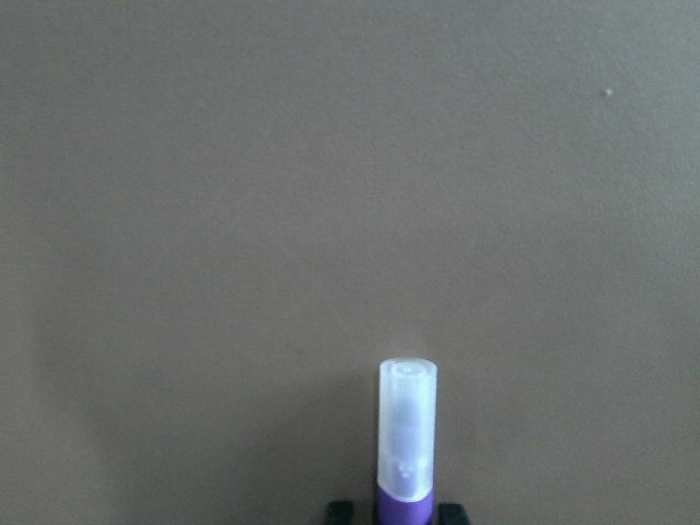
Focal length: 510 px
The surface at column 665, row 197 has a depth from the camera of 140 millimeters.
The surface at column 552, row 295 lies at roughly 144 millimeters from the camera.
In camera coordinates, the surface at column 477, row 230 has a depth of 141 millimeters.
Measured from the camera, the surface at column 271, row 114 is 134 millimeters away.
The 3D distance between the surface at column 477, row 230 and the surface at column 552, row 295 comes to 29 millimeters.
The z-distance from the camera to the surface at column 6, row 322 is 142 millimeters.
